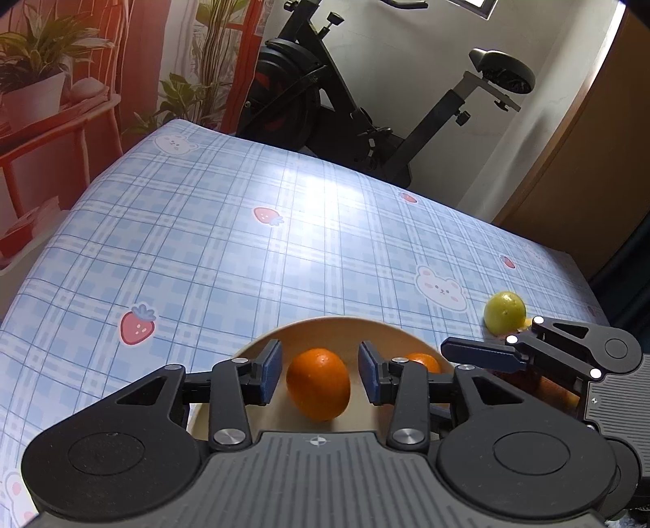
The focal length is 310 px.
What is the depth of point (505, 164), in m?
0.79
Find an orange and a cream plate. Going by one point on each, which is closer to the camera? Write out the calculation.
Orange: at (317, 384), depth ≈ 13.7 cm
Cream plate: at (345, 325), depth ≈ 19.7 cm
Compare the depths: 13.7 < 19.7
Closer: orange
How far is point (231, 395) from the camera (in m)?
0.08
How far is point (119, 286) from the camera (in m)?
0.18
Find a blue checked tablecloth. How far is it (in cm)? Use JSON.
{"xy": [243, 244], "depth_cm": 25.0}
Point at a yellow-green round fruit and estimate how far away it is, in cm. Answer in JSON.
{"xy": [504, 312], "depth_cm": 25.7}
